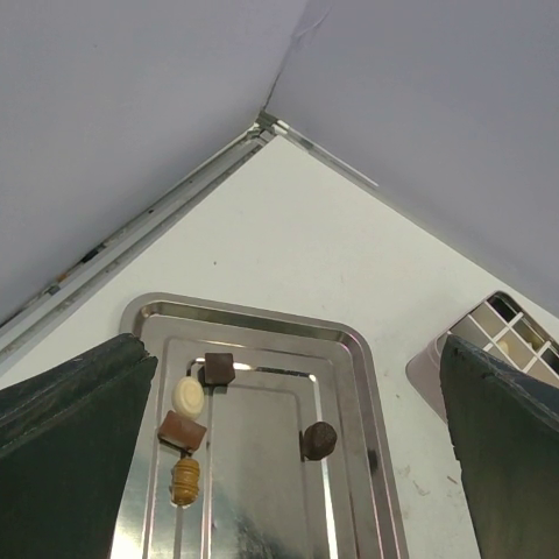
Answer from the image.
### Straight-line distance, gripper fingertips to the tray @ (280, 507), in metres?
Approximately 0.320 m.

